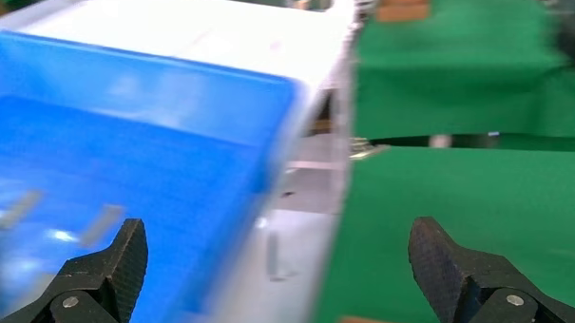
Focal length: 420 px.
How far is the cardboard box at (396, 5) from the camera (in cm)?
138.9
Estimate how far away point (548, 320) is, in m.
0.102
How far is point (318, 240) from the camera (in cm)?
84.3
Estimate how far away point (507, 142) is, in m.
1.224
